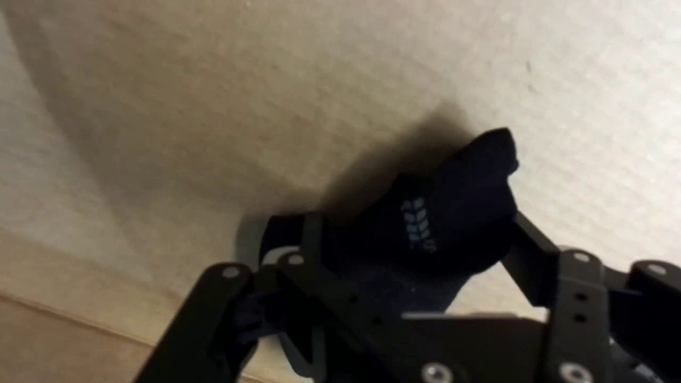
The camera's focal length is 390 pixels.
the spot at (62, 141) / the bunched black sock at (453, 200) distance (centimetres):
15
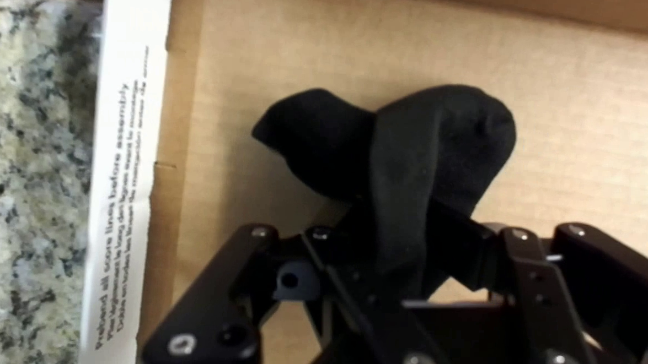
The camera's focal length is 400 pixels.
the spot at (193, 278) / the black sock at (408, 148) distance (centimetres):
11
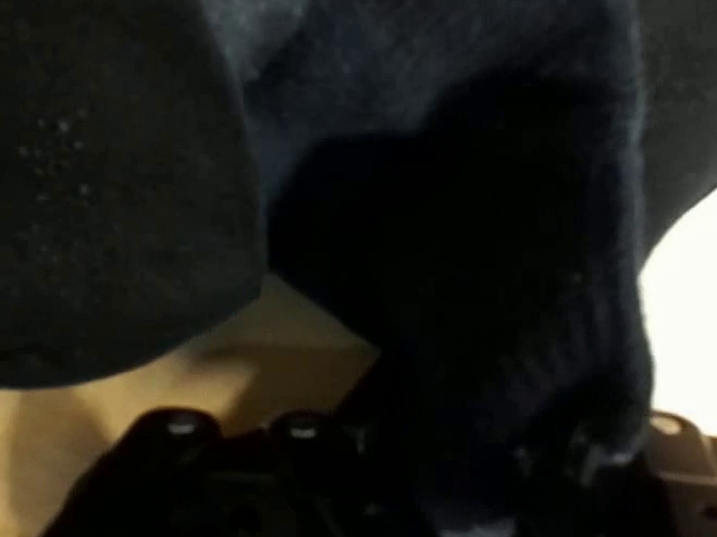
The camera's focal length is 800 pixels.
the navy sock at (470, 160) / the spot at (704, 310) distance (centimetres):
7
